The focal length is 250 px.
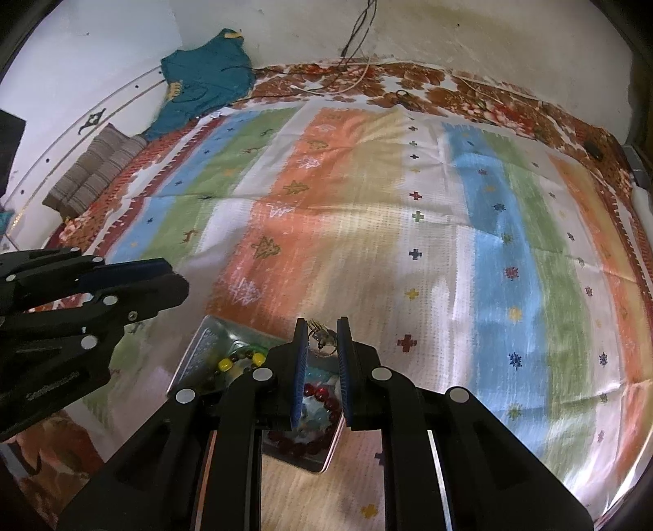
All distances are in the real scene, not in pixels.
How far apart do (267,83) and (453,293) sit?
2.959 ft

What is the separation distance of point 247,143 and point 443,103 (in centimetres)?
56.1

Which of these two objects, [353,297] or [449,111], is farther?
[449,111]

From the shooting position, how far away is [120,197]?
1.518ft

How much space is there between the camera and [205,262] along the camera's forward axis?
309 mm

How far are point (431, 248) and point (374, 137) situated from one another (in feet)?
0.95

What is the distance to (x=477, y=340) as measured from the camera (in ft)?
0.75

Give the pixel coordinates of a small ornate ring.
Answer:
[322, 339]

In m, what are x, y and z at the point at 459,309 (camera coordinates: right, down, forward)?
(0.149, 0.047, 0.249)

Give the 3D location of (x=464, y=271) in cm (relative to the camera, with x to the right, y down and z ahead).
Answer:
(16.8, 0.5, 27.2)

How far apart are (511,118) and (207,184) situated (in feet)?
2.83

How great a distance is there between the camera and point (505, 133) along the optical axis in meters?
0.48

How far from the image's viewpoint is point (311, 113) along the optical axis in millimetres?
545

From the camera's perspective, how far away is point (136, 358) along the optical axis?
234mm

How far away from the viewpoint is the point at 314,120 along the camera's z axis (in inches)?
20.39

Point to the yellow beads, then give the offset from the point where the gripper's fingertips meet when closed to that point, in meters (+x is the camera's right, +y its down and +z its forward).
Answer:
(241, 361), offset (-0.088, 0.060, 0.105)

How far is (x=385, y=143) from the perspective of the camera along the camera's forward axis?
442 mm

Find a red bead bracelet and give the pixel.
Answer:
[316,396]

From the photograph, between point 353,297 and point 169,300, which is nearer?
point 169,300

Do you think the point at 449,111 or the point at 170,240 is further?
the point at 449,111
